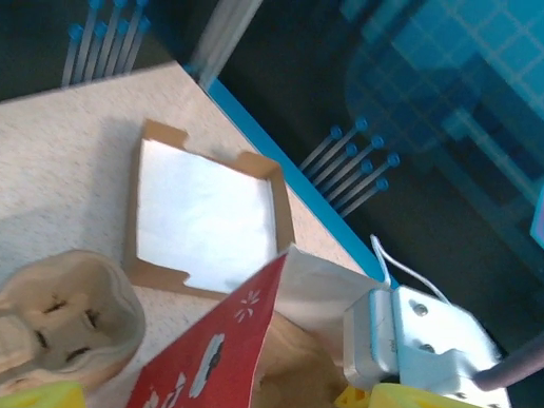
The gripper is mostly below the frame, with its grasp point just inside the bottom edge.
- Measure the gap from the fingertips to the bag at x=189, y=401. Measure in mm. Just the number.
= 150
